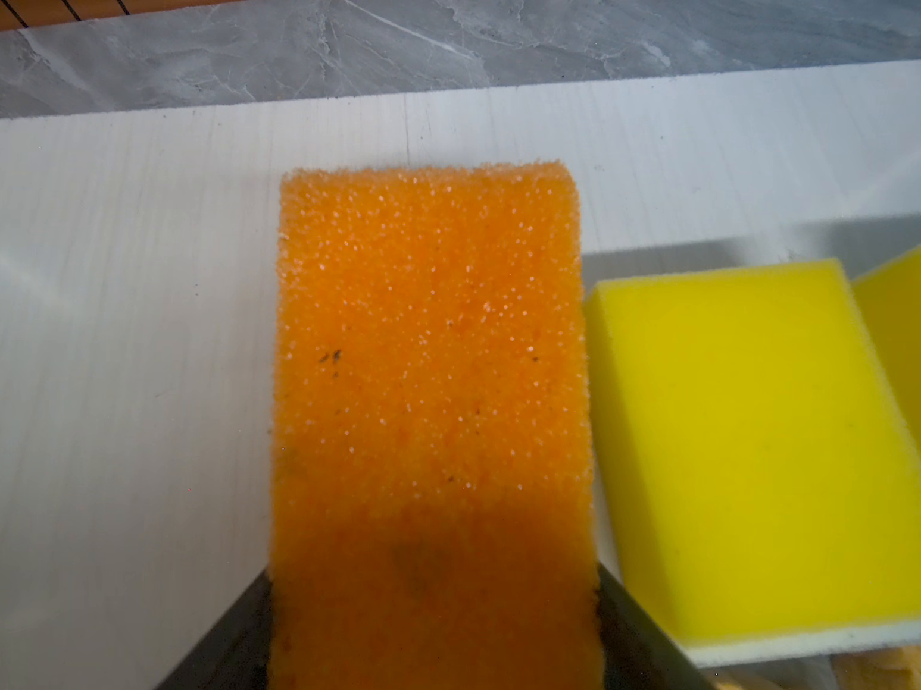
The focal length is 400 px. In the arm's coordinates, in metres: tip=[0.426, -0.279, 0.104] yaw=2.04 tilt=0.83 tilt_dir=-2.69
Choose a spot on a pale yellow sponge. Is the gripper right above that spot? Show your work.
Pale yellow sponge: at (780, 526)
Going straight down, the gripper lands at: (431, 581)
Gap right in the image ≈ 0.083 m
Gap up in the image ≈ 0.011 m
Image right, in the arm's axes = (cos(yaw), sin(yaw)) = (cos(2.04), sin(2.04)) = (-0.452, 0.892)
Image up, in the arm's axes = (-sin(yaw), cos(yaw)) = (-0.892, -0.452)
Move = gap right * image right + gap up * image up = 0.083 * (-0.452, 0.892) + 0.011 * (-0.892, -0.452) = (-0.047, 0.069) m
Target = tip + move = (0.426, -0.279) + (-0.047, 0.069) = (0.379, -0.210) m
Length of the move = sqrt((-0.047)^2 + 0.069^2) = 0.083 m
Lined up (within 0.02 m)? 0.083 >= 0.02, so no
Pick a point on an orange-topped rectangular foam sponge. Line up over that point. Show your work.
Orange-topped rectangular foam sponge: at (434, 548)
Going straight down, the gripper lands at: (431, 581)
Gap right in the image ≈ 0.000 m
Gap up in the image ≈ 0.008 m
Image right, in the arm's axes = (cos(yaw), sin(yaw)) = (cos(2.04), sin(2.04)) = (-0.452, 0.892)
Image up, in the arm's axes = (-sin(yaw), cos(yaw)) = (-0.892, -0.452)
Move = gap right * image right + gap up * image up = 0.000 * (-0.452, 0.892) + 0.008 * (-0.892, -0.452) = (-0.007, -0.004) m
Target = tip + move = (0.426, -0.279) + (-0.007, -0.004) = (0.419, -0.283) m
Length of the move = sqrt((-0.007)^2 + (-0.004)^2) = 0.008 m
Lined up before the move (within 0.02 m)? 0.008 < 0.02, so yes
